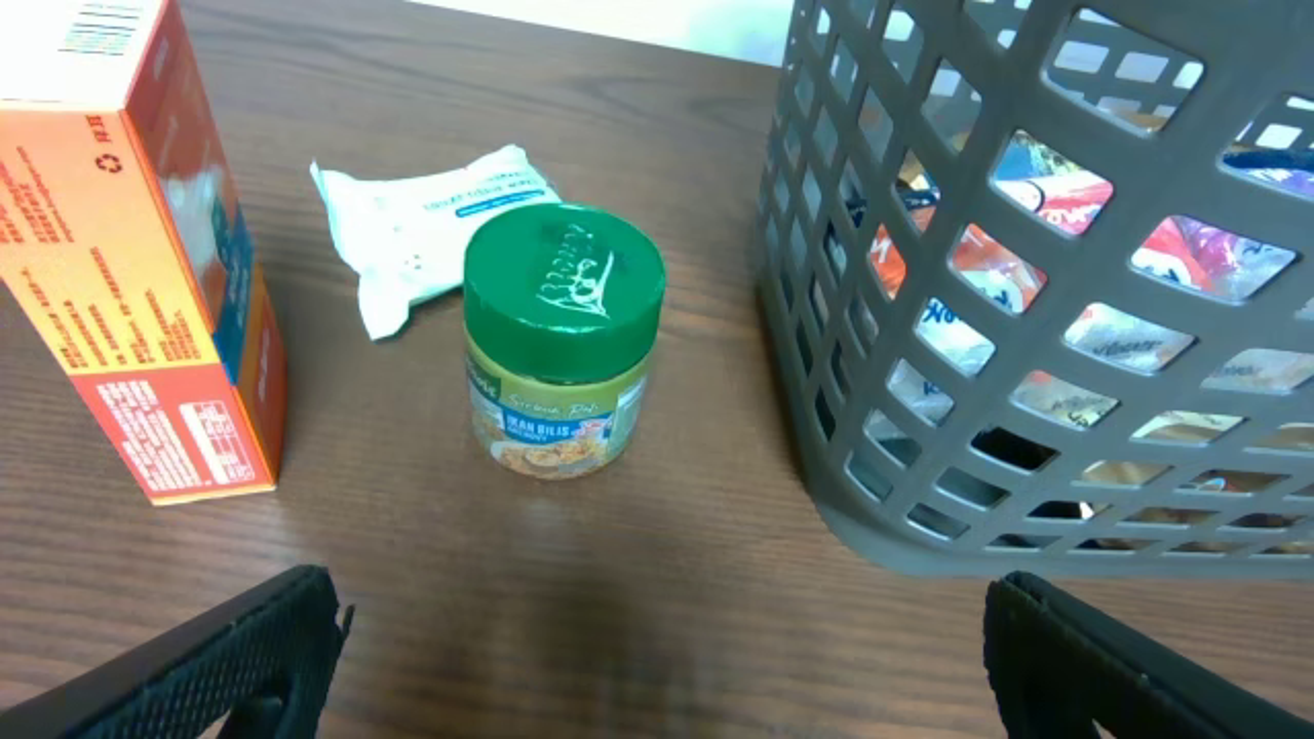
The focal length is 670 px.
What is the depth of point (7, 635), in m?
0.191
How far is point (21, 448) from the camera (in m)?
0.229
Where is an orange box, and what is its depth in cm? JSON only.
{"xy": [130, 269], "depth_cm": 16.0}
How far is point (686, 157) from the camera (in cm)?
44.0
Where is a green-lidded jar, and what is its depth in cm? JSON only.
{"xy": [563, 265], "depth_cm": 21.5}
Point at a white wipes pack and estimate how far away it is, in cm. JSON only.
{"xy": [403, 222], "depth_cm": 28.8}
